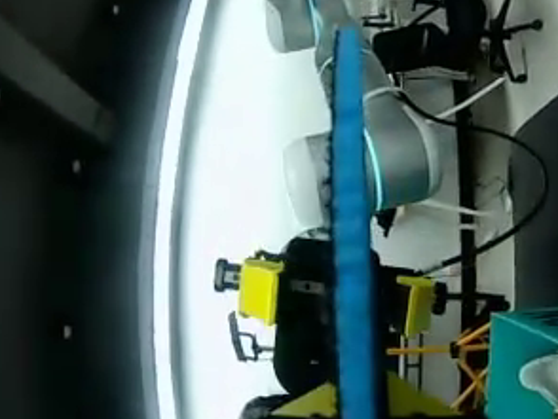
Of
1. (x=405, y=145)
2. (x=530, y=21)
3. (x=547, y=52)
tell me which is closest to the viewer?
(x=405, y=145)

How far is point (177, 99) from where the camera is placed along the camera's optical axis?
10.340 feet

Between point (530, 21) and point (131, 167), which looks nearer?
point (530, 21)

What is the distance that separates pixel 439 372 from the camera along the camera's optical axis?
109.34 inches

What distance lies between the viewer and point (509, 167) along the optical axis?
823 millimetres

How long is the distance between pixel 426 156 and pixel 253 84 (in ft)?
10.612

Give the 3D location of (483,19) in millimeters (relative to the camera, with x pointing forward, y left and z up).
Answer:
(1882, -1101, 1118)

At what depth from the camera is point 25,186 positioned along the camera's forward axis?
2583 millimetres

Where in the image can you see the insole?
[355, 359]

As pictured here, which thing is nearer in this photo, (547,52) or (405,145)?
(405,145)

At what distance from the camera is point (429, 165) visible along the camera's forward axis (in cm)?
39.6

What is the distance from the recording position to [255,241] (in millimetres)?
3229

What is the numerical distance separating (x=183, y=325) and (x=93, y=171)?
156.0 cm

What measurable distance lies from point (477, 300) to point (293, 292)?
115.01 inches

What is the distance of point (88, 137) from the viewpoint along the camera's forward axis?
9.856 ft

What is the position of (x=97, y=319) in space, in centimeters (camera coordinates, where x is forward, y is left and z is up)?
(318.7, 164.3, -91.9)

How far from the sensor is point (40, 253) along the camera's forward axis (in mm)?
2741

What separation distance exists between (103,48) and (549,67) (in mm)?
3610
